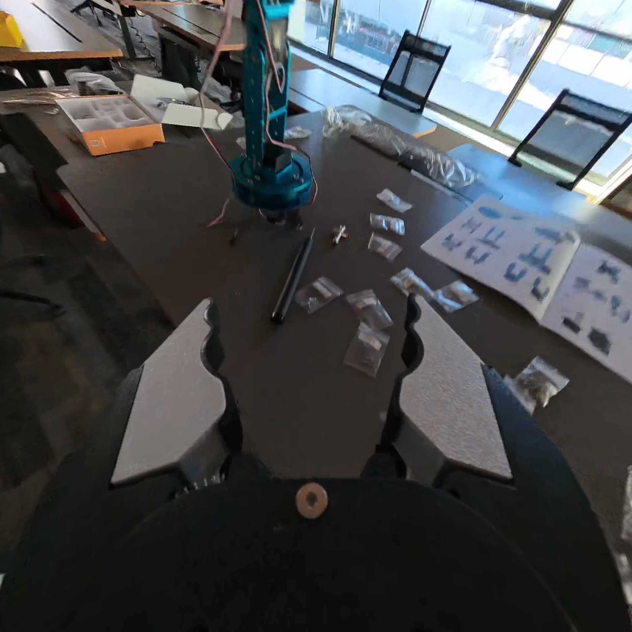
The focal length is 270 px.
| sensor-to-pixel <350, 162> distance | 58 cm. |
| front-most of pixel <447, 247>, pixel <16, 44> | Pixel <447, 247>. |
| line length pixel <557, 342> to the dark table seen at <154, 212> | 61 cm. |
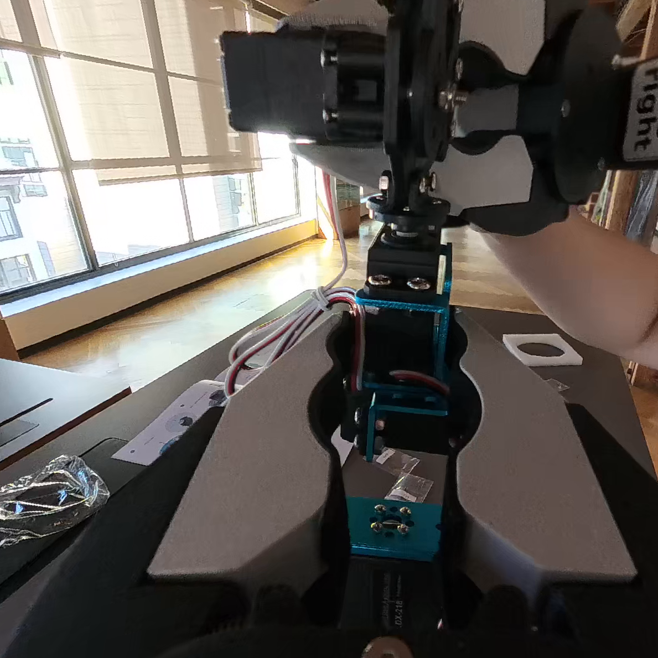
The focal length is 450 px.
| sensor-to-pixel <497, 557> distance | 6 cm. |
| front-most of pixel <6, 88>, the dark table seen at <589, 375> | The dark table seen at <589, 375>. |
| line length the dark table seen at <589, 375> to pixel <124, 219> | 454 cm. |
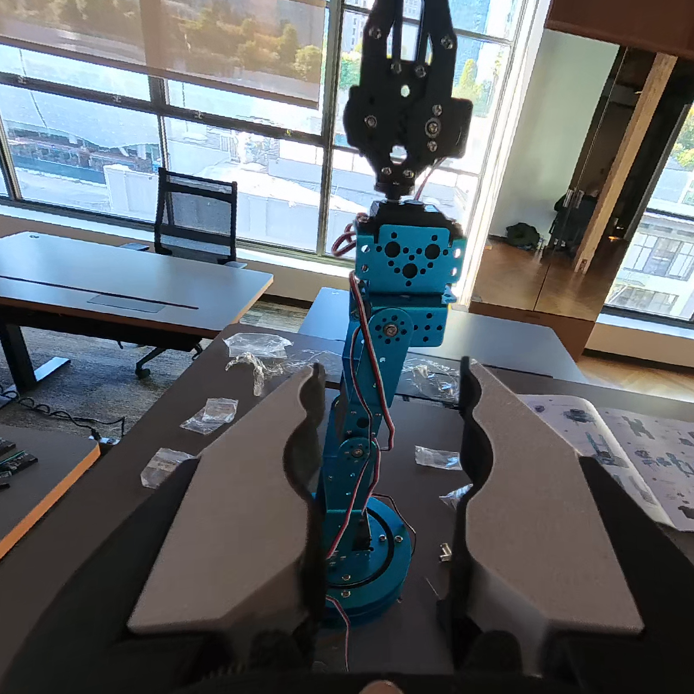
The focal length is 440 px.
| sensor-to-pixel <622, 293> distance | 368 cm. |
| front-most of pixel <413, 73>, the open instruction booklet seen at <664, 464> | Pixel <413, 73>. |
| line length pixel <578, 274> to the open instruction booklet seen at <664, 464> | 273 cm. |
